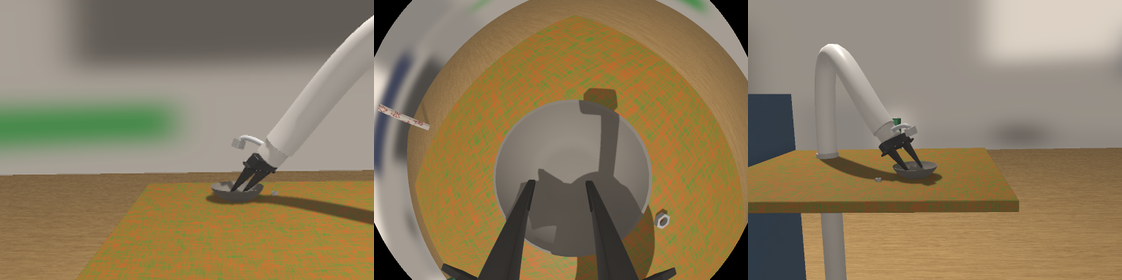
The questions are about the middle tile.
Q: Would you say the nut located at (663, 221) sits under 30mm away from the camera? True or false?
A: false
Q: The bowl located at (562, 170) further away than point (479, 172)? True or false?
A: false
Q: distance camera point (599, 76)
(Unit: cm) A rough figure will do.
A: around 15cm
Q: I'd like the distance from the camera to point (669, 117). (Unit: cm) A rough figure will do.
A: around 11cm
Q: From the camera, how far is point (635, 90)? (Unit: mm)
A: around 130mm
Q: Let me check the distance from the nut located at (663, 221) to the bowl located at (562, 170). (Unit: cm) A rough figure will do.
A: around 13cm
